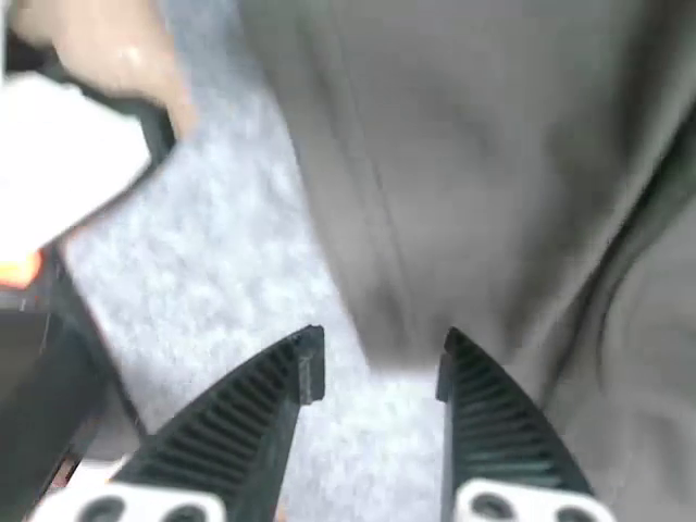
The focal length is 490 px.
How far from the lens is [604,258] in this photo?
139 mm

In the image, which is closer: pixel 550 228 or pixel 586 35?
pixel 586 35

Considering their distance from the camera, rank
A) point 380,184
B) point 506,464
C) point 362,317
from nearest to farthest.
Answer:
point 506,464, point 380,184, point 362,317

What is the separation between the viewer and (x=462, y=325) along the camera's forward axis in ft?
0.525

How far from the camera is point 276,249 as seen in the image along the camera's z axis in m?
0.149

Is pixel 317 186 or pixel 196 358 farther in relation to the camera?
pixel 196 358

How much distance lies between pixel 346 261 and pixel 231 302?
4.4 cm

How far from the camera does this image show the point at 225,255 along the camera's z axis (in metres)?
0.152

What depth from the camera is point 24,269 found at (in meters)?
0.155

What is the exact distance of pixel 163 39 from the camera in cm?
11.6

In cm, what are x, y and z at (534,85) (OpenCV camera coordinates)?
(4.1, -4.1, 11.3)

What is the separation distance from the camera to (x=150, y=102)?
0.416 feet

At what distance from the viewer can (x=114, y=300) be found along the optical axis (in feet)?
0.552

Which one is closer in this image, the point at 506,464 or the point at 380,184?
the point at 506,464

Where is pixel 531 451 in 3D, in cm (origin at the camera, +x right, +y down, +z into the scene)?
(3.0, 3.3, 8.6)

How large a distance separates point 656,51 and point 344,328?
0.375ft

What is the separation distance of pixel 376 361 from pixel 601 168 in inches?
3.75

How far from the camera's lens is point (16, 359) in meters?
0.160

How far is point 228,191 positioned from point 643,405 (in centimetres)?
15.8

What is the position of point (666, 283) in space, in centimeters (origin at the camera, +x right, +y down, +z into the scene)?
(8.9, 0.6, 14.2)

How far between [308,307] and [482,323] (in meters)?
0.057

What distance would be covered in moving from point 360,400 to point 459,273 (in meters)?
0.071

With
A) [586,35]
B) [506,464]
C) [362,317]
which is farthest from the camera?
[362,317]
